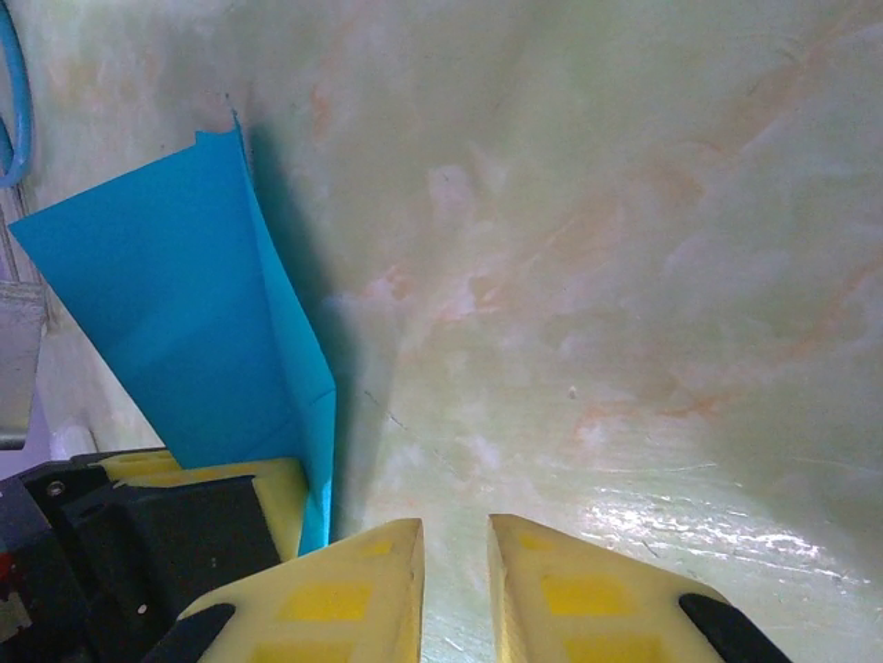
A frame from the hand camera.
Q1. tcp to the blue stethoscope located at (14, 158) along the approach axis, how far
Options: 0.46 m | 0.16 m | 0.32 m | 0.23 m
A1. 0.32 m

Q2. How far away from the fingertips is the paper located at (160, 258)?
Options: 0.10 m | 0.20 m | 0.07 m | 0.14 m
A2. 0.14 m

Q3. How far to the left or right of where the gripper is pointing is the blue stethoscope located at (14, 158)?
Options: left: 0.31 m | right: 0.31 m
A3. left: 0.31 m

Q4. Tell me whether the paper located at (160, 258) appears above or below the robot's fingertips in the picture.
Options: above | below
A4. above

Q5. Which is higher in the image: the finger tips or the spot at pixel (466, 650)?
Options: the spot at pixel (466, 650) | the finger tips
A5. the finger tips

